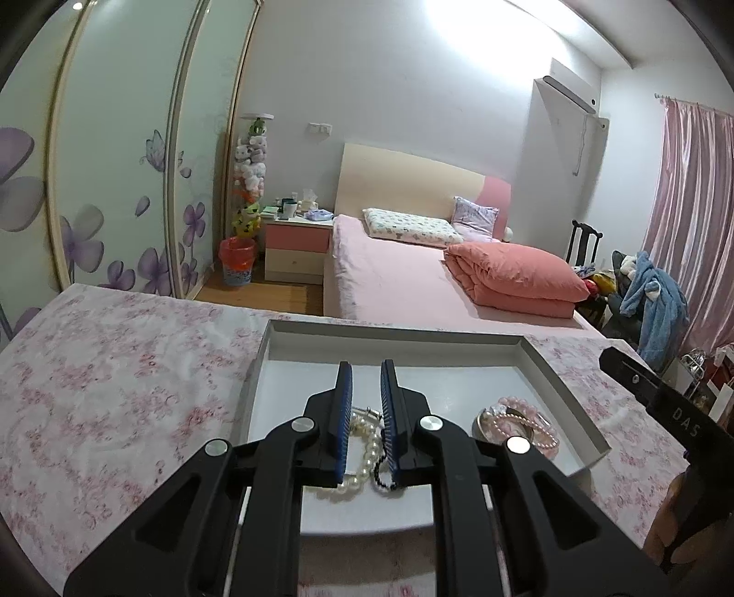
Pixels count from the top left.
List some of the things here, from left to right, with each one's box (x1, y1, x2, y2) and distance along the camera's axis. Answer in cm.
red trash bin: [219, 237, 257, 286]; 174.3 cm
white tray: [231, 321, 611, 535]; 30.6 cm
pink nightstand: [262, 216, 333, 284]; 188.3 cm
pearl bracelet: [318, 407, 383, 496]; 22.0 cm
bed: [324, 144, 601, 338]; 124.5 cm
white patterned pillow: [363, 208, 463, 248]; 176.5 cm
folded pink quilt: [445, 242, 589, 318]; 113.4 cm
pearl bracelet: [492, 413, 560, 451]; 20.7 cm

